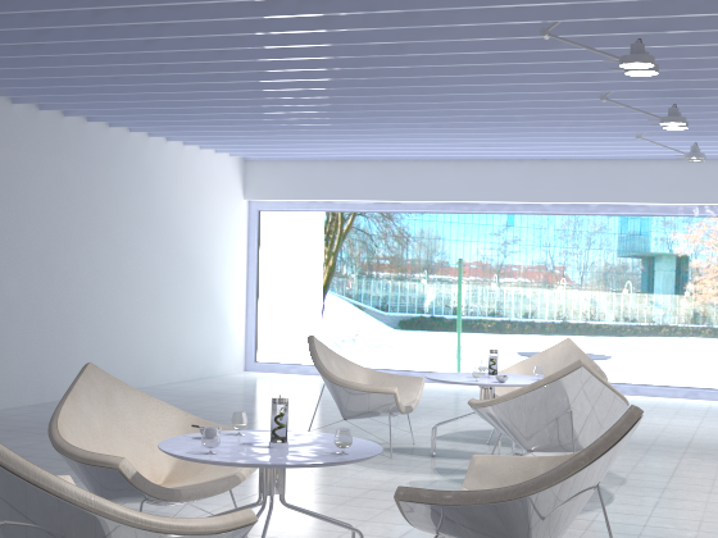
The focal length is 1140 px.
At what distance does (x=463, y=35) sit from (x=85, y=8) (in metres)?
1.96

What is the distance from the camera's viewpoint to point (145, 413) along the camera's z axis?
499cm

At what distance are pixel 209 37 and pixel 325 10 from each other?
4.03 feet

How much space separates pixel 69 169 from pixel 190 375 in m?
2.98

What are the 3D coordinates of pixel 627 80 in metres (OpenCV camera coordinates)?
(1.70, -1.19, 7.26)

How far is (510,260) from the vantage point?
13961 millimetres

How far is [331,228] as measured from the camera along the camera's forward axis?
14.8 metres

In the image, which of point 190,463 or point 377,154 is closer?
point 190,463

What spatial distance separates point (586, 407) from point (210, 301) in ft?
22.9

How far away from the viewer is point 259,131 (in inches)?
427

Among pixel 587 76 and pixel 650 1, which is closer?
pixel 650 1

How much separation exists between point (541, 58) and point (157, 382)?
614cm

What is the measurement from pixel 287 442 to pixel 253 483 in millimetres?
2220

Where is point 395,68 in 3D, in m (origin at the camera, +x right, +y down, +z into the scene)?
(0.24, -1.29, 7.43)

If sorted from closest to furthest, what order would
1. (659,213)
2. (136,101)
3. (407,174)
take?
(136,101), (659,213), (407,174)

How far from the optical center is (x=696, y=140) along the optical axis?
399 inches

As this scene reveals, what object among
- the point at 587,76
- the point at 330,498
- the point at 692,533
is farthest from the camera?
the point at 587,76

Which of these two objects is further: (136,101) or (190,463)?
(136,101)

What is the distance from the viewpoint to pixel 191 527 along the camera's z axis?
10.2 feet

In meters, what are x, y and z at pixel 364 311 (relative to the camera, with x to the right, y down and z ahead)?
(0.08, 0.56, 14.61)

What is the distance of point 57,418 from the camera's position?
4.58m

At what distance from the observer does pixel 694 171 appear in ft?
37.8

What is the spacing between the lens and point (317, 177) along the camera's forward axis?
12943mm
